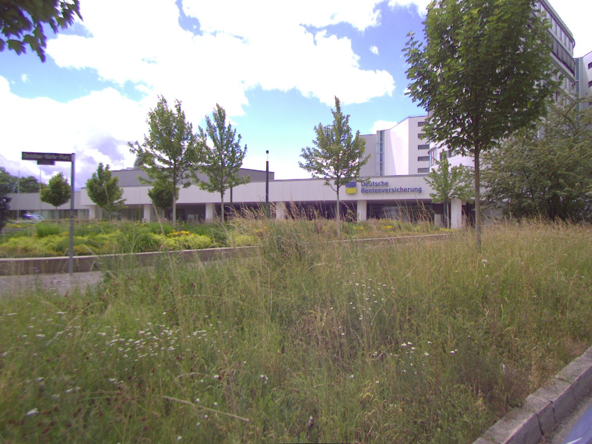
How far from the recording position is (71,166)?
959 centimetres

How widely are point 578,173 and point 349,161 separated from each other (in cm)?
966

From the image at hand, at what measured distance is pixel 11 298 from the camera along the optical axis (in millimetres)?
6828

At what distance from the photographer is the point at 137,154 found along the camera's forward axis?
56.9ft

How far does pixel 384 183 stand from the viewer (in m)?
38.5

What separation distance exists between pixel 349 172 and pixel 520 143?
303 inches

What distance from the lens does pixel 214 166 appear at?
20.9 metres

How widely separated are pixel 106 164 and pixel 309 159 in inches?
908

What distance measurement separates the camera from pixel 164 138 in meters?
16.4

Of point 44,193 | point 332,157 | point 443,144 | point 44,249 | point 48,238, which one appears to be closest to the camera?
point 443,144

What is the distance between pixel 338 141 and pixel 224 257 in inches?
540

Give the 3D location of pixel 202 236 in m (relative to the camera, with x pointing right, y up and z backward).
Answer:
(-3.23, -0.49, -12.93)

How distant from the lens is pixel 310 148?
18324 mm

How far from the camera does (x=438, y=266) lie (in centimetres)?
452

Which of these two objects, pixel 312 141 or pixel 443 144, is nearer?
pixel 443 144

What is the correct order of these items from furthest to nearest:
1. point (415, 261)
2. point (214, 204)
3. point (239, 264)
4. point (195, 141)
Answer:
point (214, 204), point (195, 141), point (239, 264), point (415, 261)

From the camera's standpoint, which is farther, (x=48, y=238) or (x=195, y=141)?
(x=195, y=141)

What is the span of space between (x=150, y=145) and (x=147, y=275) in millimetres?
12796

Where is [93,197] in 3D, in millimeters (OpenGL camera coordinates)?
(-17374, 2033, -32447)

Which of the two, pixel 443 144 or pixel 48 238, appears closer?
pixel 443 144

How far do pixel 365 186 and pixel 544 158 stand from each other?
84.6 feet

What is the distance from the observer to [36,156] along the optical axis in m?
9.48

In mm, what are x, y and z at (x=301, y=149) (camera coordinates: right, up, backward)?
(295, 3466, -18122)
